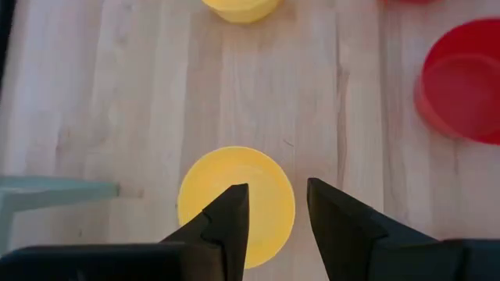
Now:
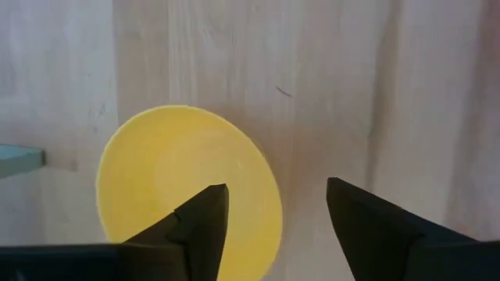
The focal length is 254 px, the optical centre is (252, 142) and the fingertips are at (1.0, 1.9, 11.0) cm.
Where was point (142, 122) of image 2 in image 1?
[211, 158]
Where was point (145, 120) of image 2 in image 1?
[214, 157]
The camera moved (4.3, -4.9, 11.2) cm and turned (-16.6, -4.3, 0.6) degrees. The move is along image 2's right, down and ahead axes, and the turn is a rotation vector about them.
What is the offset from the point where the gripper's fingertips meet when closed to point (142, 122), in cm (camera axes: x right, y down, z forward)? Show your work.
Match in image 1: (211, 158)
Lens distortion: small
Corrected for the turn = (211, 158) rotated by (16.6, 4.3, -0.6) degrees = (230, 84)
Disparity in x = 230 - 142 = 88 px
Pixels from centre = 230 - 252 = -22 px
Depth = (focal length * move right - pixels from centre * move ahead) / disparity = (254 * 4.3 - (-22) * 11.2) / 88 = (1092.2 - (-246.4)) / 88 = 1338.6 / 88 = 15.2 cm
Right of the camera = (x - centre x) * depth / focal length = (142 - 252) * 15.2 / 254 = -6.6 cm
Down from the camera = (y - centre y) * depth / focal length = (122 - 142) * 15.2 / 254 = -1.2 cm
Offset = (right, down, depth) - fingertips = (-6.6, -1.2, 15.2) - (1.0, 1.9, 11.0) = (-7.6, -3.1, 4.2) cm
Is that point where the fingertips would close? no
